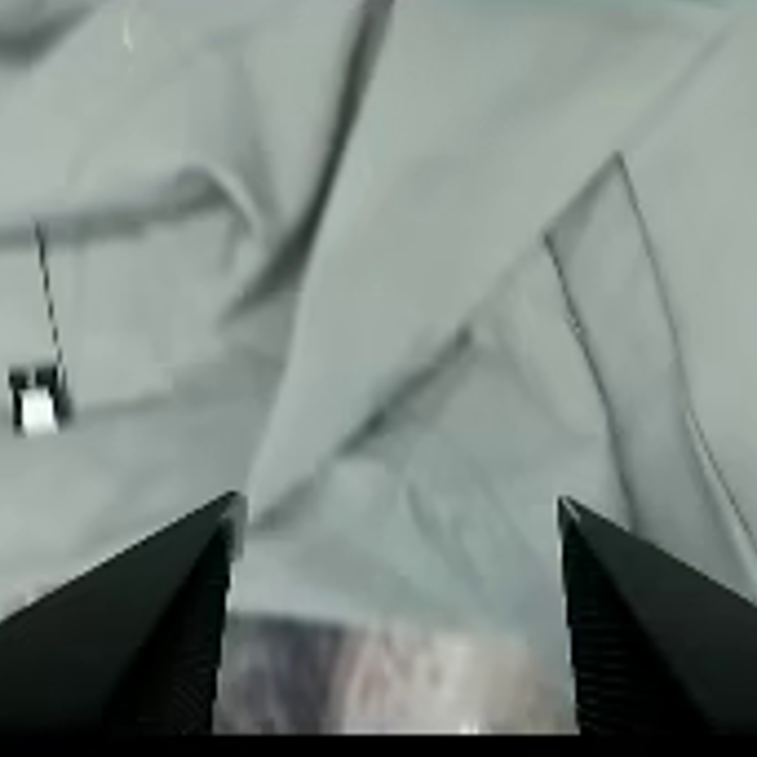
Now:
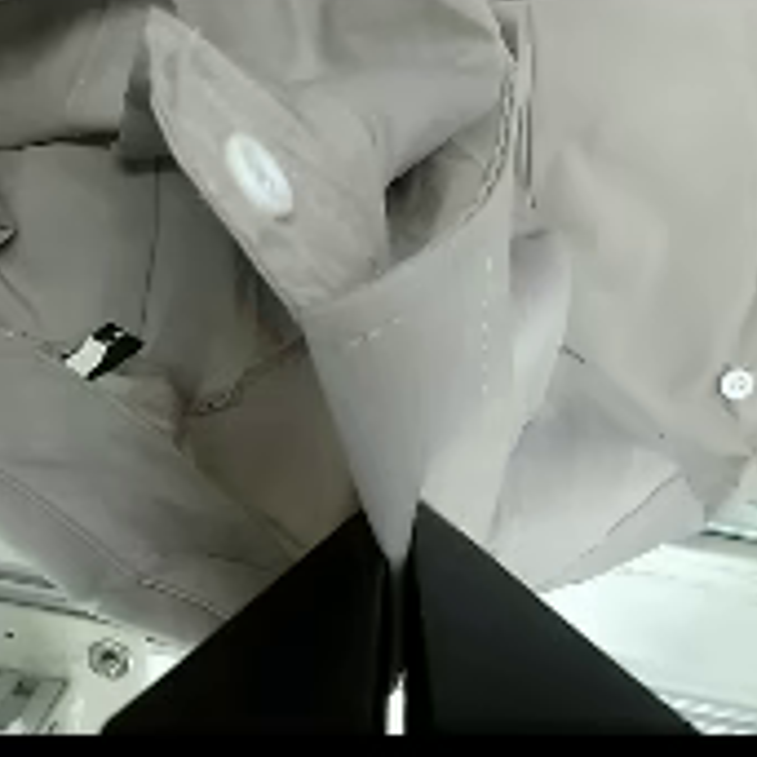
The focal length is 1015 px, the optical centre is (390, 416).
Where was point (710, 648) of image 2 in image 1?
out of view
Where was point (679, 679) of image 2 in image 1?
out of view
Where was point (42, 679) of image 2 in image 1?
out of view
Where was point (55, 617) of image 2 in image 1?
out of view
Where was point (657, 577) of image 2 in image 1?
out of view
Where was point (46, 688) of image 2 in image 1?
out of view
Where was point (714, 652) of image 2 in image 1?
out of view
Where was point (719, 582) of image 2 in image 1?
out of view
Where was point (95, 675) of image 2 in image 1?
out of view
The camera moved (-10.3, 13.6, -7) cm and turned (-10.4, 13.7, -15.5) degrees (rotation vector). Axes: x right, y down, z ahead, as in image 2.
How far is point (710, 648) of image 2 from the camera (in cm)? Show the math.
Same point in image 1: out of view, so can't triangulate
Depth by eye: about 44.6 cm
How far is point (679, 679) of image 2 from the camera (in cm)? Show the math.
Same point in image 1: out of view, so can't triangulate
Depth by eye: about 45.3 cm
